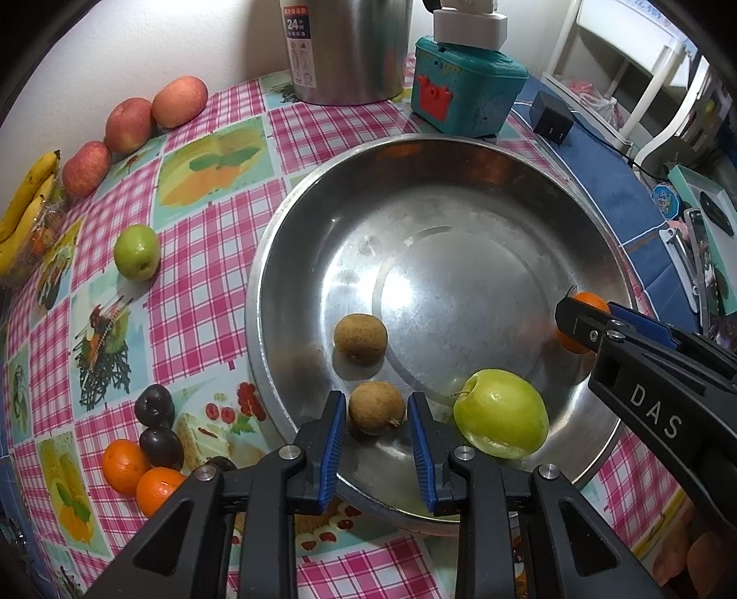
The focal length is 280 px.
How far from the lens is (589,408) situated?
0.428 ft

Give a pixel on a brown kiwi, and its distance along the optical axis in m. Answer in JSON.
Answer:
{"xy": [360, 339], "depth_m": 0.130}

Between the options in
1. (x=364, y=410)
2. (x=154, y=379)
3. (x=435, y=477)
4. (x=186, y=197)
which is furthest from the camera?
(x=186, y=197)

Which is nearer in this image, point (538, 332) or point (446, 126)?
point (538, 332)

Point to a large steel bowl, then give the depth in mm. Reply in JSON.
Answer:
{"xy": [460, 157], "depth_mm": 165}

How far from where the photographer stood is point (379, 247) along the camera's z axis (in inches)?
6.60

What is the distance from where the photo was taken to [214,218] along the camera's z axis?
17.4cm

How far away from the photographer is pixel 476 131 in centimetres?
19.5

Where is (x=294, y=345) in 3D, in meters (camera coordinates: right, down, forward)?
(-0.038, 0.010, 0.134)

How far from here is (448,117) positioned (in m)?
0.184

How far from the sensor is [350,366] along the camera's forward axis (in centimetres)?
14.6

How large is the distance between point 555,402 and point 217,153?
329 millimetres

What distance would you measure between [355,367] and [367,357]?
0.015 m

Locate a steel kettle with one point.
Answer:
[345, 46]

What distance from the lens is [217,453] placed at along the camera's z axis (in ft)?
0.429

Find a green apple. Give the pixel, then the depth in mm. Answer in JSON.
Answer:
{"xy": [500, 413], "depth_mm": 108}

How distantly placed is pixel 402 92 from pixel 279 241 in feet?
0.818

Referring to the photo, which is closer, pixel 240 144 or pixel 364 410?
pixel 364 410

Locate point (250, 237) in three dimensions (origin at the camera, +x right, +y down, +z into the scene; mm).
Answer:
(-81, -57, 169)

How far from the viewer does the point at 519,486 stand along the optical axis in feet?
0.210

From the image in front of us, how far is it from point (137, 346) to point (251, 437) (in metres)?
0.108
